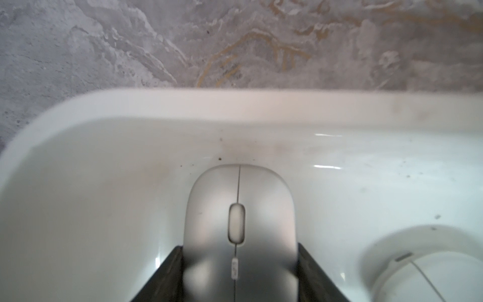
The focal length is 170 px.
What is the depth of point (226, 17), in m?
0.09
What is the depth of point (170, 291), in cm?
6.7
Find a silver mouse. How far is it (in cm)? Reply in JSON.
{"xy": [240, 240], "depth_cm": 7.3}
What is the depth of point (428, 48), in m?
0.08
